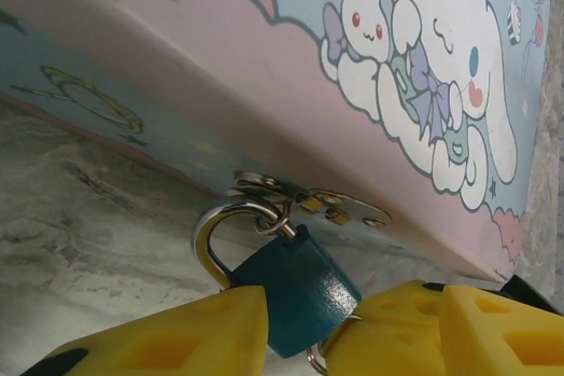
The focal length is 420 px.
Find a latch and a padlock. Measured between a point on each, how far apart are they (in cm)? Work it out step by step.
Latch: pixel (322, 205), depth: about 9.3 cm
Padlock: pixel (296, 288), depth: about 9.0 cm
Difference in the image plane: about 1.8 cm
Depth difference = 9.3 - 9.0 = 0.3 cm
Straight-line distance = sqrt(difference in the image plane^2 + depth difference^2) = sqrt(1.8^2 + 0.3^2) = 1.8 cm
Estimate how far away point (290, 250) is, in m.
0.092
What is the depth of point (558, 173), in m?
0.597
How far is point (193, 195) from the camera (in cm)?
13.0
